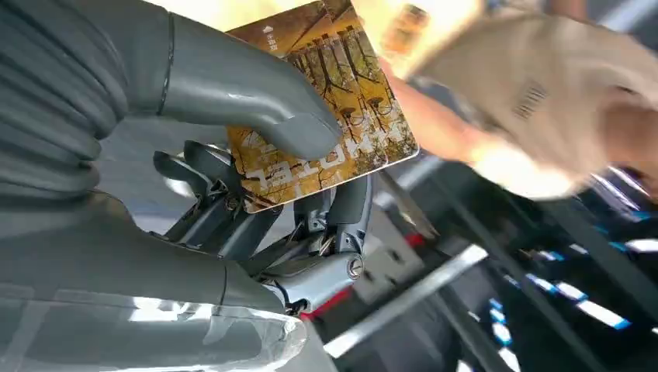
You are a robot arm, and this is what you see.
| distance camera to the spot at pixel [438, 33] | 55 cm |
| the spot at pixel [441, 25] depth value | 54 cm |
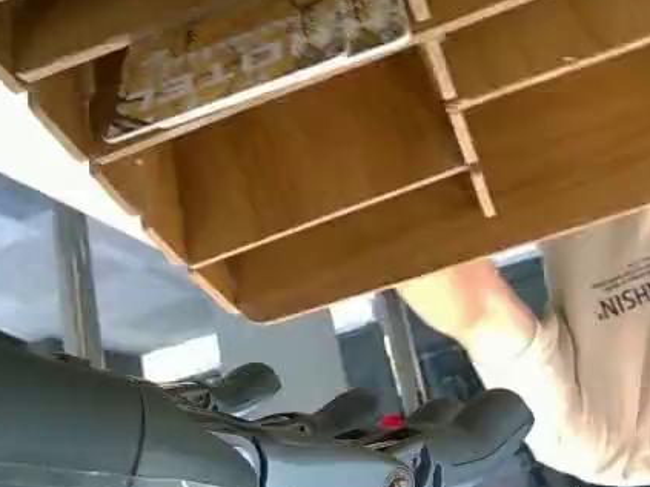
| distance camera to the box at [557, 102] | 22 cm |
| the spot at pixel [589, 131] depth value | 22 cm |
